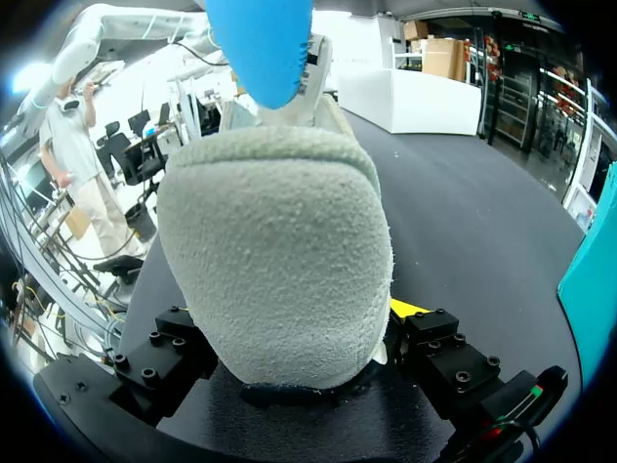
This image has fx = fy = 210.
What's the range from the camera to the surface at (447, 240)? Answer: approx. 15.5 centimetres
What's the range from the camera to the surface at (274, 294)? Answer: approx. 5.0 centimetres
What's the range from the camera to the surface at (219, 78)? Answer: approx. 296.3 centimetres
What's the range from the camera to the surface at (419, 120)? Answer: approx. 35.7 centimetres
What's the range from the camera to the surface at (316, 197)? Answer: approx. 4.5 centimetres
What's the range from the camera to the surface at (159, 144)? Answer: approx. 182.1 centimetres
